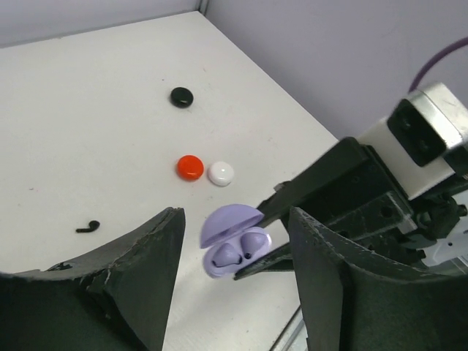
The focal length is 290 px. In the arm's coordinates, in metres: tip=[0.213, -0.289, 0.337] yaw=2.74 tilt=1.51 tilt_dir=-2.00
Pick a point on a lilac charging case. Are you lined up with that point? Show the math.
Lilac charging case: pixel (238, 243)
Spot straight below the gripper: (211, 242)
Error right in the image ≈ 0.018 m
Error up in the image ≈ 0.003 m
Image right, in the arm's axes = (cos(yaw), sin(yaw)) = (cos(2.74), sin(2.74)) = (-0.920, 0.391)
Image up, in the arm's axes = (-sin(yaw), cos(yaw)) = (-0.391, -0.920)
Move = error right × image right + error up × image up = 0.018 × (-0.920, 0.391) + 0.003 × (-0.391, -0.920) = (-0.018, 0.004) m
Target = tip + move = (0.213, -0.289) + (-0.018, 0.004) = (0.195, -0.285) m
Length of the move = √((-0.018)² + 0.004²) = 0.018 m
Lined up (within 0.02 m)? 0.018 < 0.02, so yes
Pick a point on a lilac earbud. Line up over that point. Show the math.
Lilac earbud: pixel (252, 241)
Spot straight below the gripper: (211, 242)
Error right in the image ≈ 0.029 m
Error up in the image ≈ 0.005 m
Image right, in the arm's axes = (cos(yaw), sin(yaw)) = (cos(2.74), sin(2.74)) = (-0.920, 0.391)
Image up, in the arm's axes = (-sin(yaw), cos(yaw)) = (-0.391, -0.920)
Move = error right × image right + error up × image up = 0.029 × (-0.920, 0.391) + 0.005 × (-0.391, -0.920) = (-0.029, 0.007) m
Target = tip + move = (0.213, -0.289) + (-0.029, 0.007) = (0.184, -0.282) m
Length of the move = √((-0.029)² + 0.007²) = 0.030 m
Lined up already (within 0.02 m)? 0.030 ≥ 0.02, so no
